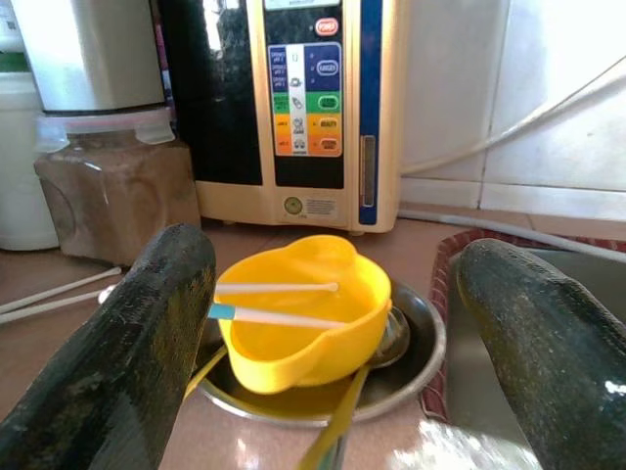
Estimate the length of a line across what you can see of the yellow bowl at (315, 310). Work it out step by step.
True span ≈ 10.3 cm
Edges: (224, 338), (390, 287)
Span in the image = sqrt((390 - 224)^2 + (338 - 287)^2) = 174 px
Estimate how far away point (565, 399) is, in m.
0.064
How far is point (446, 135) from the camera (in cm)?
50.2
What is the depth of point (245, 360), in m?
0.190
